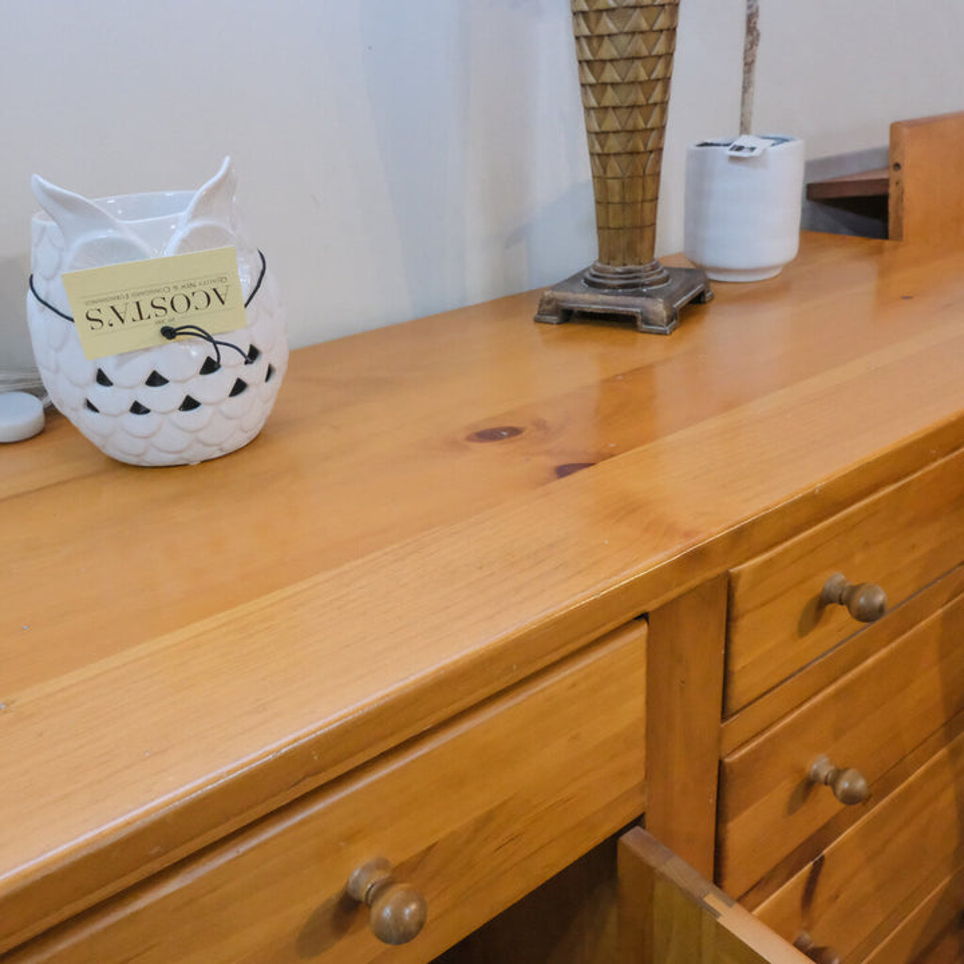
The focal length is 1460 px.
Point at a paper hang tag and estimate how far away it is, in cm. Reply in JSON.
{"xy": [154, 300], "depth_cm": 77.8}
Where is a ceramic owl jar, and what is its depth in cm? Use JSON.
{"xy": [172, 372], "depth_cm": 79.3}
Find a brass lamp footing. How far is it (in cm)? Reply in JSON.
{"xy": [627, 295], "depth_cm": 104.8}
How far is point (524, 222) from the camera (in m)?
1.182
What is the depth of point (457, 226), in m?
1.137
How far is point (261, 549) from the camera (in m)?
0.733
